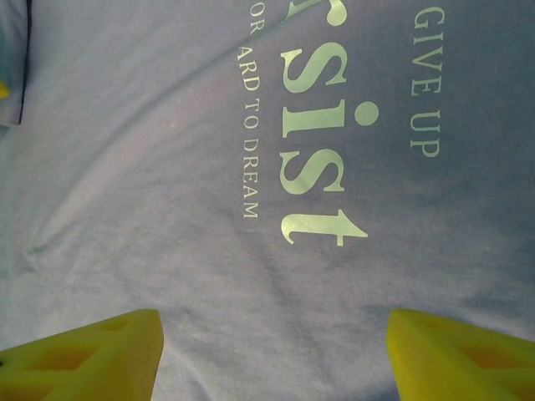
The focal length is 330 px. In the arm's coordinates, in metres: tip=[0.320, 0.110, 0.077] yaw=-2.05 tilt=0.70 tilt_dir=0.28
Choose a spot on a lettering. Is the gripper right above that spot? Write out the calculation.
Lettering: at (313, 166)
Going straight down, the gripper lands at: (346, 281)
Offset right in the picture ≈ -0.015 m
Offset up in the picture ≈ 0.054 m
Picture right, in the arm's axes = (cos(yaw), sin(yaw)) = (cos(-2.05), sin(-2.05)) = (-0.461, -0.887)
Picture up, in the arm's axes = (-sin(yaw), cos(yaw)) = (0.887, -0.461)
Move = offset right * picture right + offset up * picture up = -0.015 * (-0.461, -0.887) + 0.054 * (0.887, -0.461) = (0.055, -0.012) m
New position = tip + move = (0.320, 0.110) + (0.055, -0.012) = (0.375, 0.098) m
Distance to move = sqrt(0.055^2 + (-0.012)^2) = 0.056 m
Lined up (within 0.02 m)? 0.056 >= 0.02, so no
